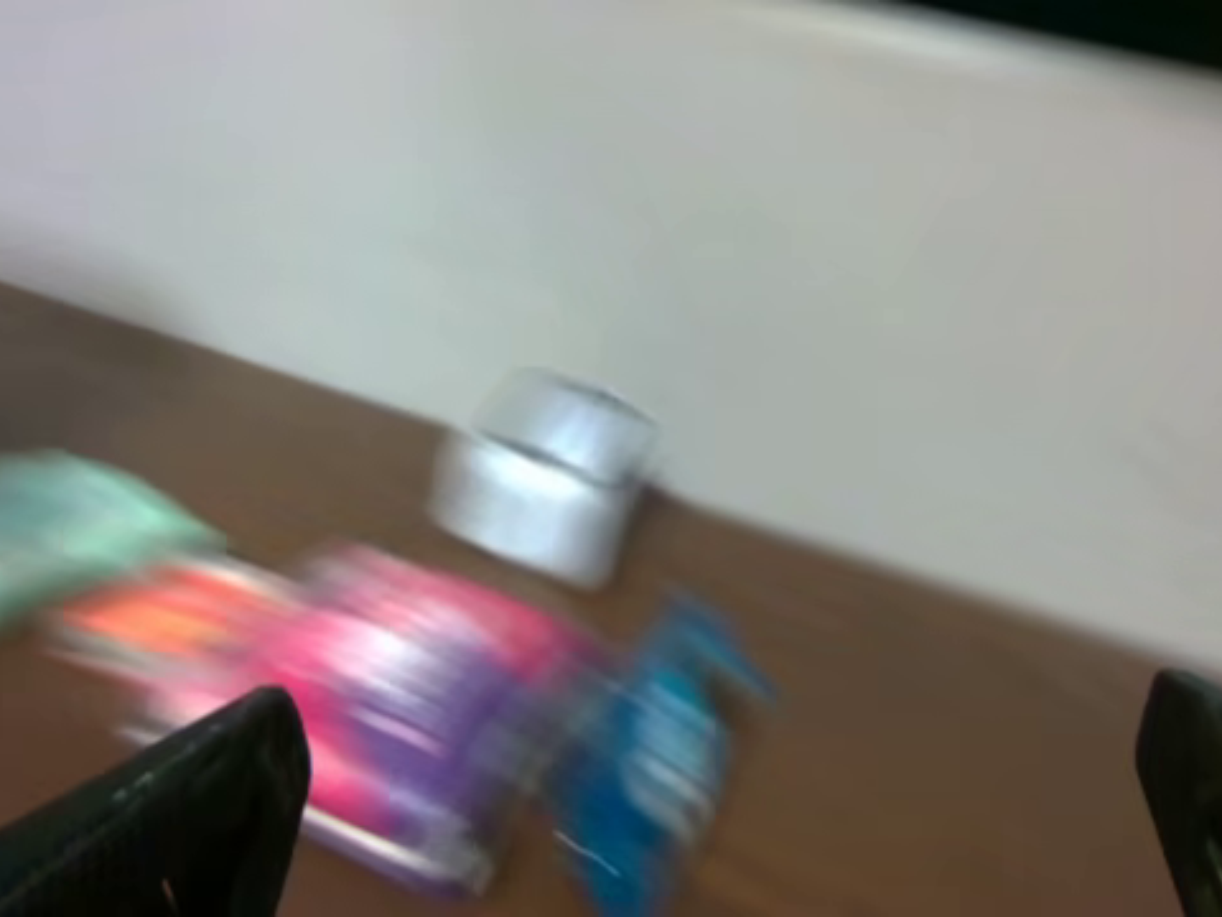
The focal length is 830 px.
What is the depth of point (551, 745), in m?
0.377
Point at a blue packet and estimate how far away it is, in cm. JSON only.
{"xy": [645, 767], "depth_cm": 37.8}
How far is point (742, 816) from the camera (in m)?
0.368
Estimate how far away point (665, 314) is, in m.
0.618
